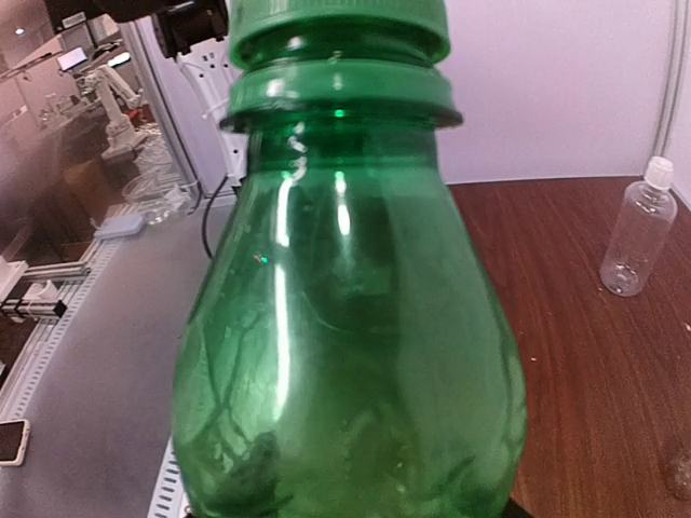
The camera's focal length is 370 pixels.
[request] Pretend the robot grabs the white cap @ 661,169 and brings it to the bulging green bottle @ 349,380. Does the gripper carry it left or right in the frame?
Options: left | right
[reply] left
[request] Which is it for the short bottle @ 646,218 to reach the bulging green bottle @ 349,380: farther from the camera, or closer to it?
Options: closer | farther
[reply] closer
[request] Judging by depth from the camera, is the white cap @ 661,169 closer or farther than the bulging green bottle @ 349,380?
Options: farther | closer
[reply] farther
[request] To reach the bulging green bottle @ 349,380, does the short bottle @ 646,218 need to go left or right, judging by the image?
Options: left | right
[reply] left
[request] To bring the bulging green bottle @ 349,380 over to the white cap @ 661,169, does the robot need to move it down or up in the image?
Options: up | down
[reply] up
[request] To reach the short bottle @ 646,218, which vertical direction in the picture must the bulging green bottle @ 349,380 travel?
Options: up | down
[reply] up
